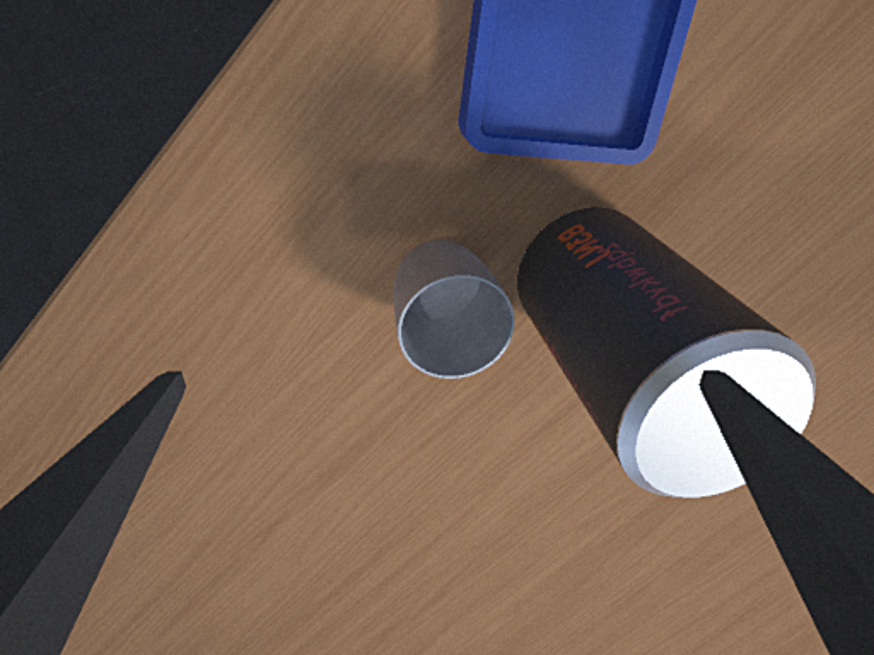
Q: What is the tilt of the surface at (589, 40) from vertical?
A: 90 degrees
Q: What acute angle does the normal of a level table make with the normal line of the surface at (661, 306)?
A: 90 degrees
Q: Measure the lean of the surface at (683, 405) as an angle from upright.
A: 90 degrees
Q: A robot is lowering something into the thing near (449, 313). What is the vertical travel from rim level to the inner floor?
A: 4.5 cm
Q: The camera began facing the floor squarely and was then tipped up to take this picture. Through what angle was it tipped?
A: 31 degrees
